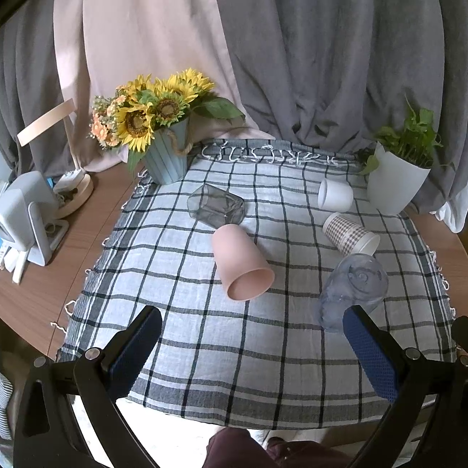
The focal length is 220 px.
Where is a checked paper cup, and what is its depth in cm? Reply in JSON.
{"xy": [350, 234], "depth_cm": 34.6}
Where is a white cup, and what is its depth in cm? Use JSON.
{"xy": [336, 194], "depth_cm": 41.8}
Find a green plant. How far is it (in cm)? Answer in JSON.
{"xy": [397, 180], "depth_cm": 38.7}
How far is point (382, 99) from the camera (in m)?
0.414
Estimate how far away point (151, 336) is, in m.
0.090
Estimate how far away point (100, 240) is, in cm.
40.5
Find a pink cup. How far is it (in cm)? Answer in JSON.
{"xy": [241, 263], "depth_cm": 29.3}
